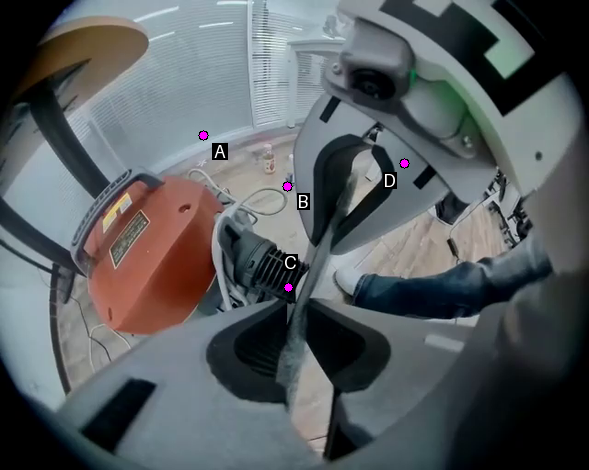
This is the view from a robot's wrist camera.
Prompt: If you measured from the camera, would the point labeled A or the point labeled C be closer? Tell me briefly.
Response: That's the point labeled C.

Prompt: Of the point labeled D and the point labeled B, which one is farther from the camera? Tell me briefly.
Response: Probably the point labeled B.

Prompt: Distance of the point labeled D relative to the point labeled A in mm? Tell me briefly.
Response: About 1266 millimetres, straight-line.

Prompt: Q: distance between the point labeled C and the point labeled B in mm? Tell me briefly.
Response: Best guess: 669 millimetres.

